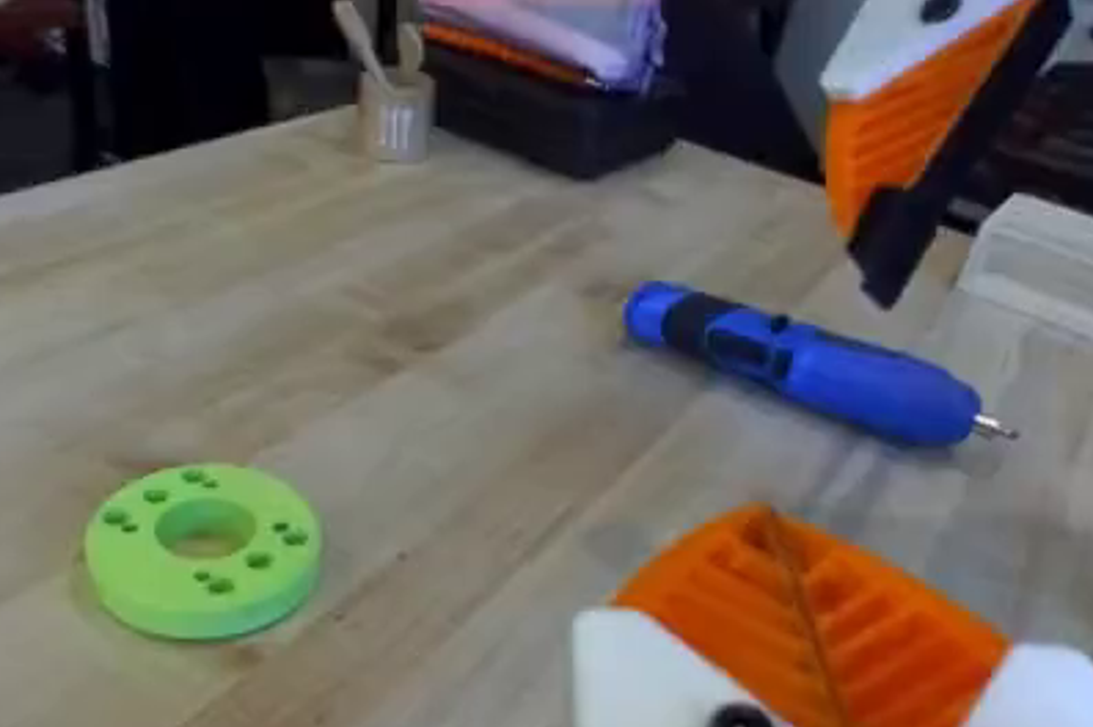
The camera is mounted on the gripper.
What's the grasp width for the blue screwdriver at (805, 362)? About 44 mm.
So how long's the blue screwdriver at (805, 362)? About 205 mm.
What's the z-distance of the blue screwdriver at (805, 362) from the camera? About 557 mm.
